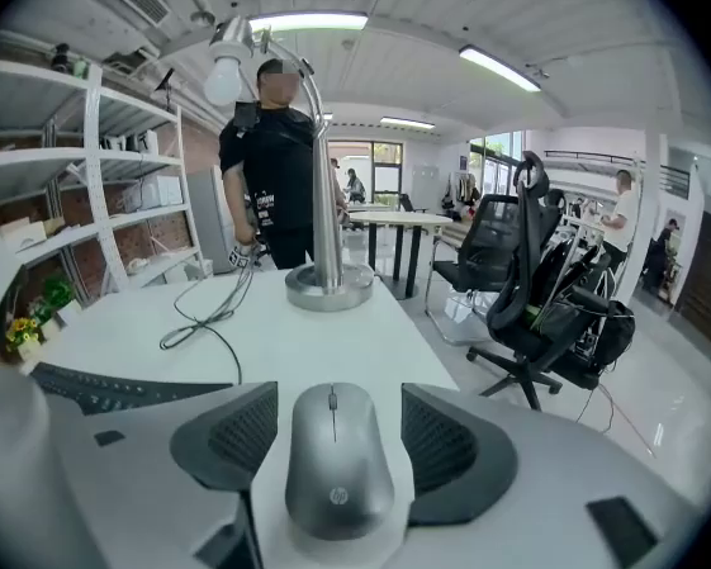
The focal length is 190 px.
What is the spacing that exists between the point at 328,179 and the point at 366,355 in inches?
9.19

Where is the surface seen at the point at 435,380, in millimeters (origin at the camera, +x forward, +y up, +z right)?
(172, -94, 80)

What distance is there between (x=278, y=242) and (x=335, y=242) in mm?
769

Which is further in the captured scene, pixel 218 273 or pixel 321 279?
pixel 218 273

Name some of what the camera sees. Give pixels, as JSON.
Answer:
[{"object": "grey mouse", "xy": [336, 458]}, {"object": "office chair", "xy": [530, 287]}]

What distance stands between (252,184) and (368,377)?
0.992m

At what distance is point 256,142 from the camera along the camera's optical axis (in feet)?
2.245

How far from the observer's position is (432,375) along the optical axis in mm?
179

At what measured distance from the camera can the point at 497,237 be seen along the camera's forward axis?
95.5 cm

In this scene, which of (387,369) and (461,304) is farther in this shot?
(461,304)

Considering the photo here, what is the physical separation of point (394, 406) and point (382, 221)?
4.381ft

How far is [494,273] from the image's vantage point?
43.35 inches

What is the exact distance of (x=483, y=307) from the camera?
160.6 cm

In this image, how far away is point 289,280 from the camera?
1.005ft

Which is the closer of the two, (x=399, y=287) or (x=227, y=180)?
(x=227, y=180)

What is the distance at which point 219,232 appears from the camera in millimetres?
2211

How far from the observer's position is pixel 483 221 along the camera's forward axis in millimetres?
891

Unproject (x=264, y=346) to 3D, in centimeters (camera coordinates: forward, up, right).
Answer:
(21.4, -7.7, -11.2)
